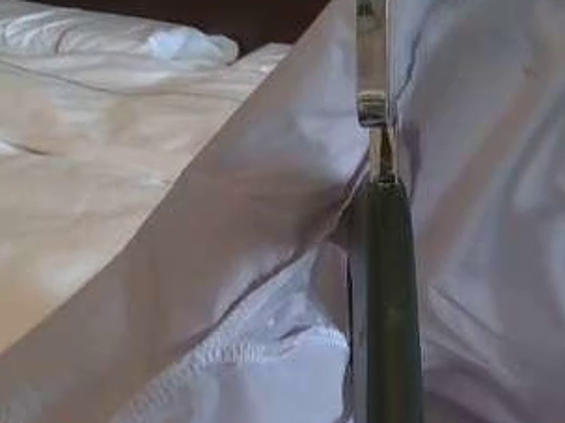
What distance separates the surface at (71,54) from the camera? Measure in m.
Approximately 1.19 m
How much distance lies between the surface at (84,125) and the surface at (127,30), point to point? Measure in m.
Approximately 0.81 m
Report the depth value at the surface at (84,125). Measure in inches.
Approximately 37 in
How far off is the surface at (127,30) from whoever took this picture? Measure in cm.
Approximately 168 cm
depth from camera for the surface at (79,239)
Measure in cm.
Approximately 66 cm
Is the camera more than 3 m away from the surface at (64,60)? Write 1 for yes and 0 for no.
0
